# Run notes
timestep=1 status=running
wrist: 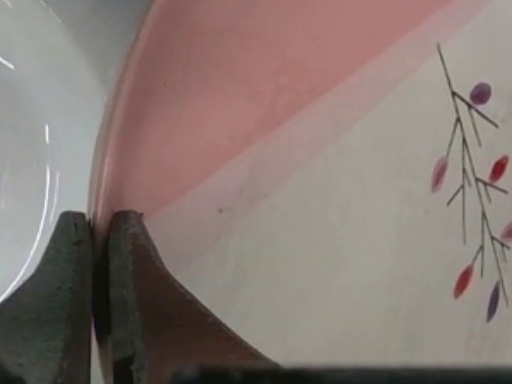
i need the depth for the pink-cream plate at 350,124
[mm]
208
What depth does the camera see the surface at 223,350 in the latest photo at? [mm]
83
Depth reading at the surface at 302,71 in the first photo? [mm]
192
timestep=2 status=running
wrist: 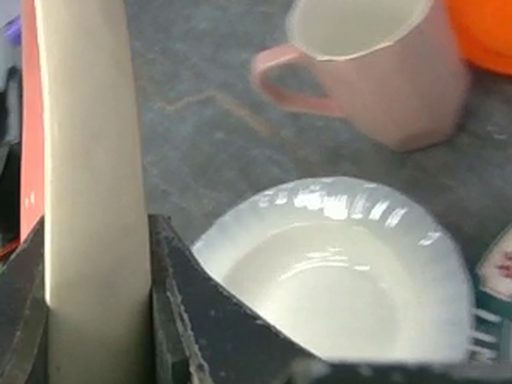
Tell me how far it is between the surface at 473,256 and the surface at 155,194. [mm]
243
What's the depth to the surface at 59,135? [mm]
102
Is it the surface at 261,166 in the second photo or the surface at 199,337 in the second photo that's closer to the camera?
surface at 199,337 in the second photo
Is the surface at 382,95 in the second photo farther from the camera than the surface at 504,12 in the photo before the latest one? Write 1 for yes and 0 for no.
1
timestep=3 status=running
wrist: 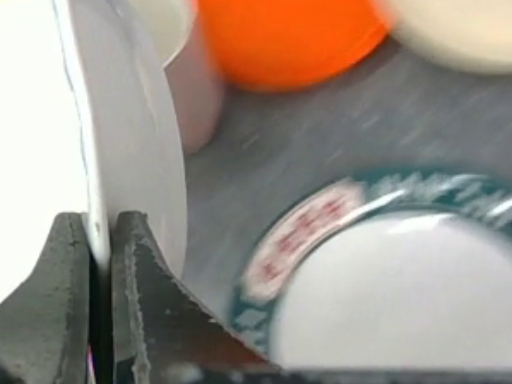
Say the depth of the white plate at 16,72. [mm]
218
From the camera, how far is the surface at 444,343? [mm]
426
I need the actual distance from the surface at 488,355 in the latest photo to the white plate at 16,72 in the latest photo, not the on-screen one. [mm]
303
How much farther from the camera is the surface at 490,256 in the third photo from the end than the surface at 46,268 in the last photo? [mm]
145
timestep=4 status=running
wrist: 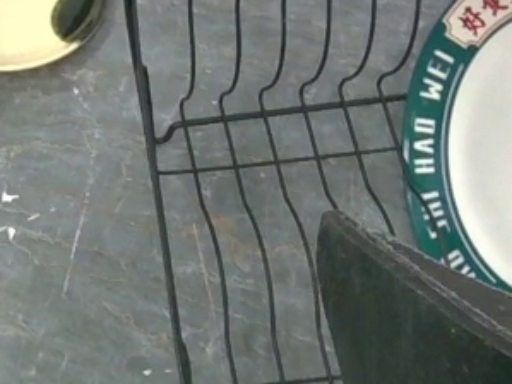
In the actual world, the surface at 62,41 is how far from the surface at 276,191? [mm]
185
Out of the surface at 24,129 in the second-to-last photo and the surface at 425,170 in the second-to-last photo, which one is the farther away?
surface at 425,170 in the second-to-last photo
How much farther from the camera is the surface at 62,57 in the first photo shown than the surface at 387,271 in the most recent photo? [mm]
76
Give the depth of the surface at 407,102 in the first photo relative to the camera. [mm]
224
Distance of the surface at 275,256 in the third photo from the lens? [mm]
446
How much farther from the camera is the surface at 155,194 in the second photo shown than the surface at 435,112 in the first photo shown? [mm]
352
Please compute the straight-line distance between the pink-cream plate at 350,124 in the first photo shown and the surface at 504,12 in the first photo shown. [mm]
75
